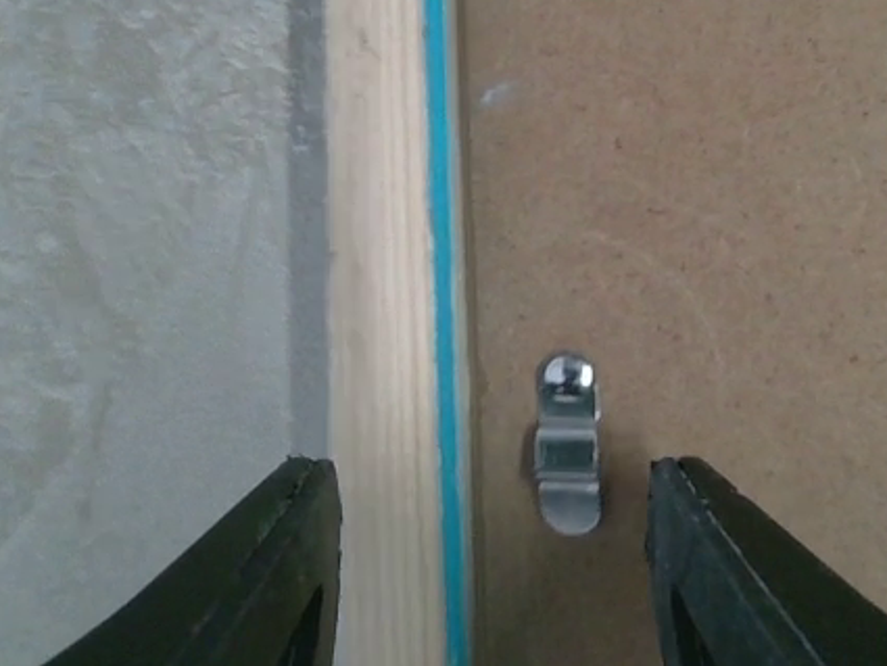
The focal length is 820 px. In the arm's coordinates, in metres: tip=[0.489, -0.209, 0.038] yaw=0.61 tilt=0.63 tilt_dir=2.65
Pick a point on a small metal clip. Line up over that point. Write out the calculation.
Small metal clip: at (566, 381)
Where the gripper would land: (522, 489)
Gap right in the image ≈ 0.007 m
Gap up in the image ≈ 0.015 m
Image right, in the arm's axes = (cos(yaw), sin(yaw)) = (cos(0.61), sin(0.61)) = (0.820, 0.573)
Image up, in the arm's axes = (-sin(yaw), cos(yaw)) = (-0.573, 0.820)
Move = gap right × image right + gap up × image up = 0.007 × (0.820, 0.573) + 0.015 × (-0.573, 0.820) = (-0.003, 0.016) m
Goal = tip + move = (0.489, -0.209) + (-0.003, 0.016) = (0.486, -0.193) m
Distance to move = √((-0.003)² + 0.016²) = 0.016 m
Lined up before the move (within 0.02 m)? 0.016 < 0.02, so yes
